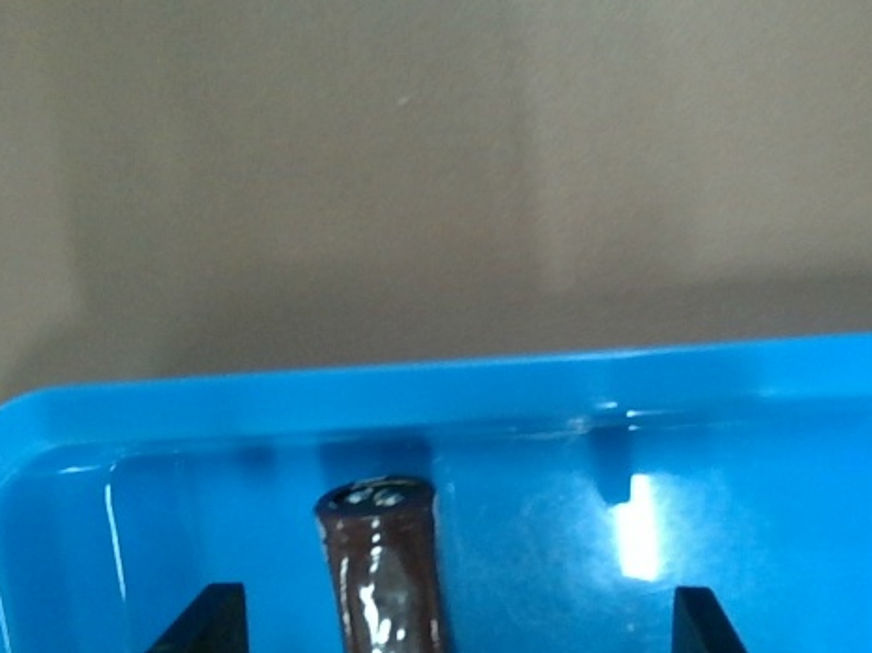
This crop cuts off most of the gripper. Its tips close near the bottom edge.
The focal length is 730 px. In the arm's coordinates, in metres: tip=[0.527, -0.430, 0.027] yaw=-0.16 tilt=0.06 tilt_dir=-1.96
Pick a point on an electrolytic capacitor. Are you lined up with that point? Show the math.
Electrolytic capacitor: pixel (390, 612)
Spot straight below the gripper: (469, 563)
Offset right in the image ≈ -0.017 m
Offset up in the image ≈ 0.000 m
Image right, in the arm's axes = (cos(yaw), sin(yaw)) = (cos(-0.16), sin(-0.16)) = (0.987, -0.159)
Image up, in the arm's axes = (-sin(yaw), cos(yaw)) = (0.159, 0.987)
Move = offset right · image right + offset up · image up = -0.017 · (0.987, -0.159) + 0.000 · (0.159, 0.987) = (-0.017, 0.003) m
Target = tip + move = (0.527, -0.430) + (-0.017, 0.003) = (0.510, -0.427) m
Length of the move = √((-0.017)² + 0.003²) = 0.017 m
Lined up (within 0.02 m)? 0.017 < 0.02, so yes
